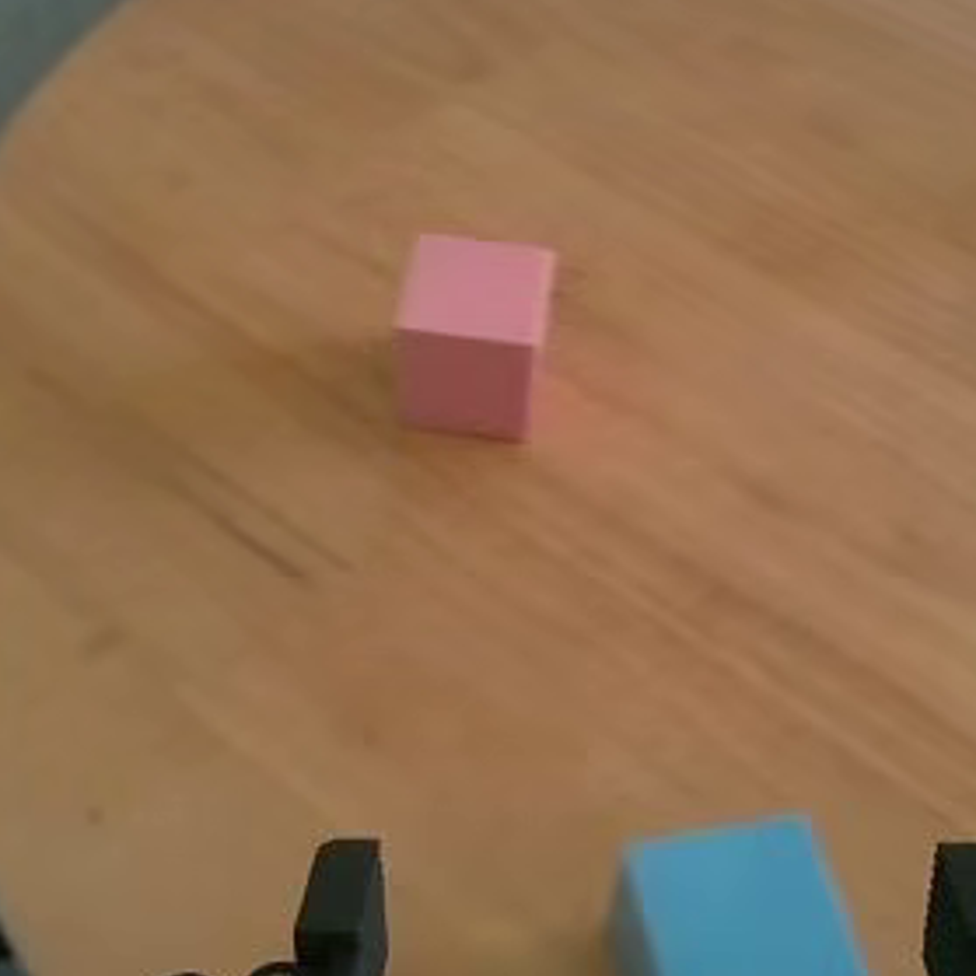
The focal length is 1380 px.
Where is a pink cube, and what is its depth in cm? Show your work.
Pixel: (474, 295)
Endpoints: (458, 433), (482, 242)
Apparent span = sqrt((482 - 458)**2 + (433 - 242)**2) = 193 px
Actual span ~ 4.2 cm
Depth = focal length * actual span / apparent span = 1380 * 4.2 / 193 = 30.0 cm
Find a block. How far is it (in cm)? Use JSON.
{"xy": [732, 932], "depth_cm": 20.2}
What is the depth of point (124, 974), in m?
0.22
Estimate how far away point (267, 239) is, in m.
0.34
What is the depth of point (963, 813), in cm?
25.7
